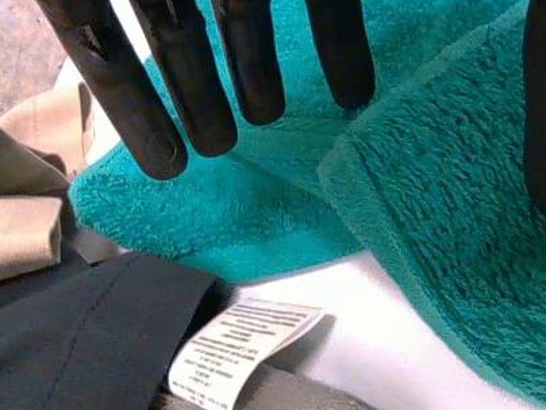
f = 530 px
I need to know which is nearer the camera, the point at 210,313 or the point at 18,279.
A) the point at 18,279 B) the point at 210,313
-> B
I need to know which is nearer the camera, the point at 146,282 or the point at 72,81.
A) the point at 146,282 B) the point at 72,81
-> A
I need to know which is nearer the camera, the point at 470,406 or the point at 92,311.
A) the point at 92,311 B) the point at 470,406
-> B
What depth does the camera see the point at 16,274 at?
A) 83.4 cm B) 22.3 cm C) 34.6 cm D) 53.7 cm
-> B
